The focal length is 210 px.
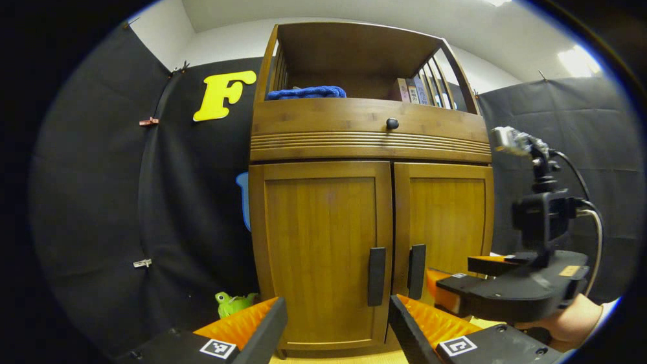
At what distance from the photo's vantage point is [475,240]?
14.93 inches

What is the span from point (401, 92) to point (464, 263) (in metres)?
0.656

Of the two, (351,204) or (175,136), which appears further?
(175,136)

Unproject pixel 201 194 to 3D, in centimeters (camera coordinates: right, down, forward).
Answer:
(-52.2, 4.7, 77.2)

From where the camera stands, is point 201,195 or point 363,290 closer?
point 363,290

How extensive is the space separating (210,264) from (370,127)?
34.40 inches

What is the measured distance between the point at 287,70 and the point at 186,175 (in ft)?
2.209

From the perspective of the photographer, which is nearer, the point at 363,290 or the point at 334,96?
the point at 363,290

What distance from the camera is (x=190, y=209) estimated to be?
0.755 m

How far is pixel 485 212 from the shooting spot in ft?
1.261

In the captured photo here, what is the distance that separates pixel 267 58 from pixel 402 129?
406mm

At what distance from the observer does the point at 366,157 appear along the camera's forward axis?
395 millimetres

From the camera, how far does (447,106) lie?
602 millimetres

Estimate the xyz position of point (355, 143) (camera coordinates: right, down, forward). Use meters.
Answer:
(0.063, -0.087, 0.398)

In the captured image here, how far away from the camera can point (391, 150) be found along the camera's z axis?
0.396 m

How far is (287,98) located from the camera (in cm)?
45.8

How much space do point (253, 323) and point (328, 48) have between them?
0.878m

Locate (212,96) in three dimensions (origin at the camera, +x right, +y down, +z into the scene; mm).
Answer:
(-535, -481, 824)

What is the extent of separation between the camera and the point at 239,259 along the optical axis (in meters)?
0.777

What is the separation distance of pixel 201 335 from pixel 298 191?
1.086 ft

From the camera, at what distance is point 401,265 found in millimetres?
372
